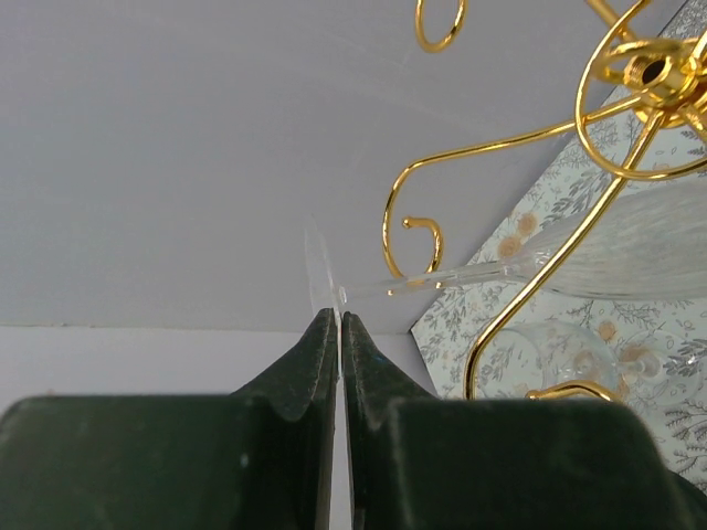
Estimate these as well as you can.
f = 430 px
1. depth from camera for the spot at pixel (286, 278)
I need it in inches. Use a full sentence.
Along the camera's viewing axis, the spot at pixel (286, 278) is 22.9 inches out.
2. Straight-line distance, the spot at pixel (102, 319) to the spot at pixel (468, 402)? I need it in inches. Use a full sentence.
Measured point to point, the spot at pixel (102, 319) and the spot at pixel (468, 402) are 23.8 inches apart.
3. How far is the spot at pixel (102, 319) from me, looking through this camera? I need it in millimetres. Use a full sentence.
The depth of the spot at pixel (102, 319) is 545 millimetres.
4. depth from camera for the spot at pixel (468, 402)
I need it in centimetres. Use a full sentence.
The camera is separated from the spot at pixel (468, 402) by 3.4 centimetres.
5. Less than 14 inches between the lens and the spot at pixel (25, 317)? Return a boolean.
False
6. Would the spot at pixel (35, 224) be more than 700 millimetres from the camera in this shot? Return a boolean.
False
